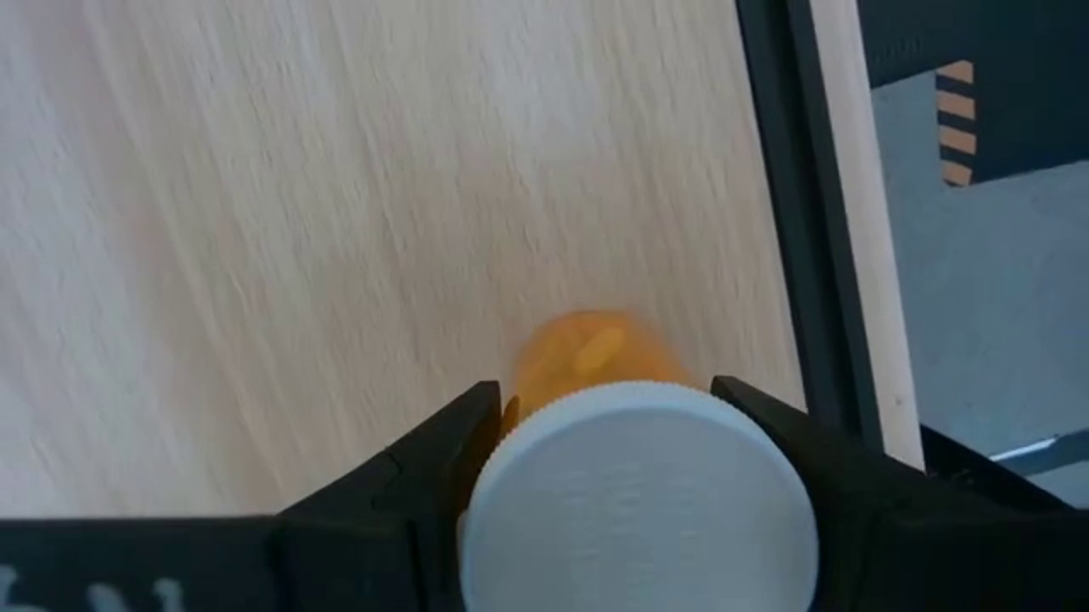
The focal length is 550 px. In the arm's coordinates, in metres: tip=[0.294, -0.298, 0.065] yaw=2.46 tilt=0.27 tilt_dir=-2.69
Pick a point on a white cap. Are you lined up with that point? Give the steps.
White cap: at (640, 512)
Spot straight below the gripper: (603, 402)
Offset right in the image: about -0.003 m
Offset up in the image: about -0.003 m
Image right, in the arm's axes = (cos(yaw), sin(yaw)) = (cos(2.46), sin(2.46)) = (-0.777, 0.630)
Image up, in the arm's axes = (-sin(yaw), cos(yaw)) = (-0.630, -0.777)
Move = offset right * image right + offset up * image up = -0.003 * (-0.777, 0.630) + (-0.003) * (-0.630, -0.777) = (0.004, 0.000) m
New position = tip + move = (0.294, -0.298) + (0.004, 0.000) = (0.298, -0.298) m
Length of the move = sqrt(0.004^2 + 0.000^2) = 0.004 m
Lined up (within 0.02 m)? 0.004 < 0.02, so yes
